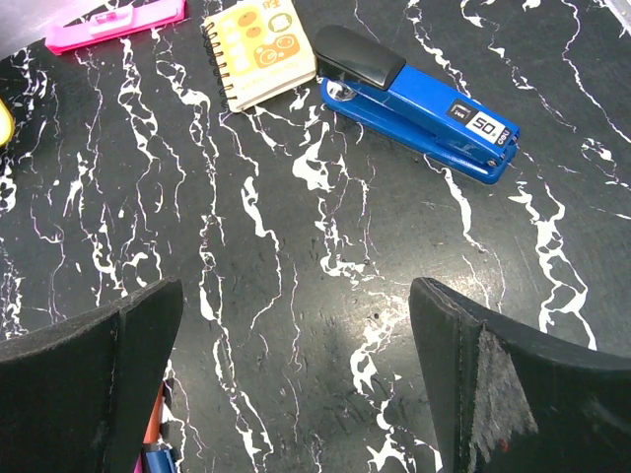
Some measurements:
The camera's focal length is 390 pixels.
1. Does a 0.024 metres opening suffice to grasp the blue stapler at (371, 86) across its width?
No
2. Give the true size of the blue stapler at (371, 86) along its longest axis.
0.145 metres
3. How far away from the viewer does the notebook at (257, 39) sit?
0.331 metres
4. What's the range from the camera to the blue stapler at (371, 86)?
0.247 metres
